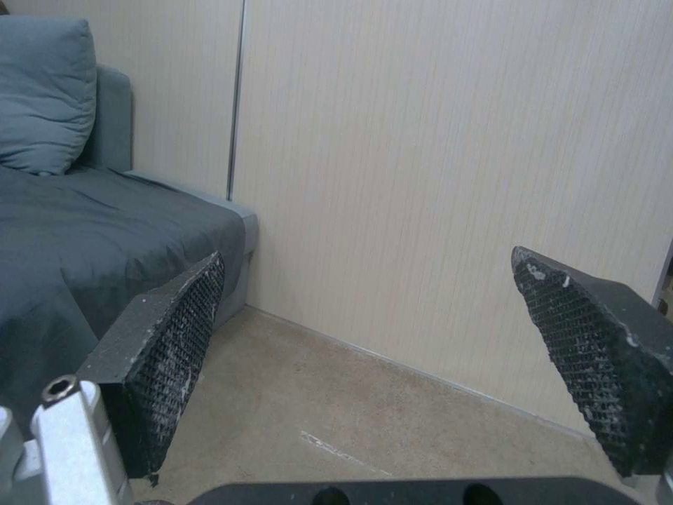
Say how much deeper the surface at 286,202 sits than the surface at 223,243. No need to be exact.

About 17 cm

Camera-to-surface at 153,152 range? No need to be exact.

About 128 cm

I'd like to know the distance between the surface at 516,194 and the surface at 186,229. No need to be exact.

About 90 cm

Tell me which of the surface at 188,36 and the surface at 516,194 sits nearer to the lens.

The surface at 516,194

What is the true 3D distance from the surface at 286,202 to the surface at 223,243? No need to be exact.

About 26 cm

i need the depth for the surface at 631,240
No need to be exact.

About 90 cm

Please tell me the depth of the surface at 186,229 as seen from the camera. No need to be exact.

About 88 cm

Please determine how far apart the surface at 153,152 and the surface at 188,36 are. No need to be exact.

About 35 cm

